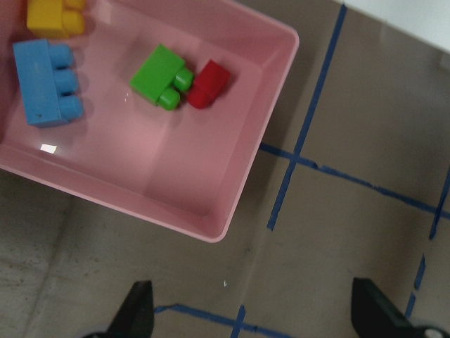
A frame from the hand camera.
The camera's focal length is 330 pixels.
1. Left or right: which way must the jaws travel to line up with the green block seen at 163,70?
left
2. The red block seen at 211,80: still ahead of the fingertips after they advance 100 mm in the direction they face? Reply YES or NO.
YES
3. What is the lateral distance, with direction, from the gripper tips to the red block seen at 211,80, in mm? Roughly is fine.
31 to the left
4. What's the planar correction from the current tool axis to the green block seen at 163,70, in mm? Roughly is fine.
89 to the left, then 155 up
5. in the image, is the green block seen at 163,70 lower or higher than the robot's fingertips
higher
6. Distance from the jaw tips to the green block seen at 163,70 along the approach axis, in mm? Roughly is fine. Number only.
248
